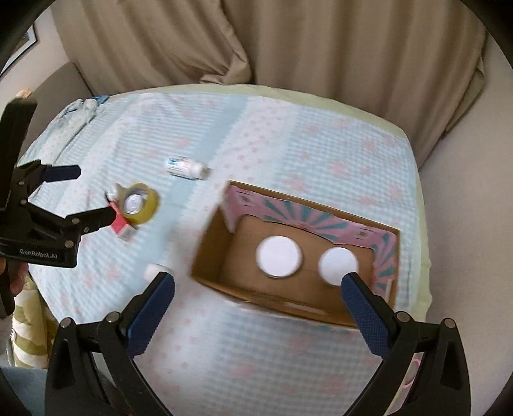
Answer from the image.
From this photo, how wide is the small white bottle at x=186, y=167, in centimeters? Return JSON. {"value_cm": 4.8}
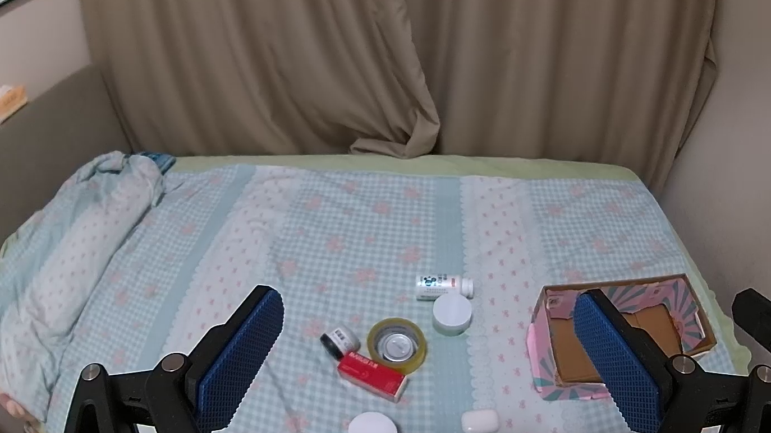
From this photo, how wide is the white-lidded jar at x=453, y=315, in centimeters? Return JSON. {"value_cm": 7.4}
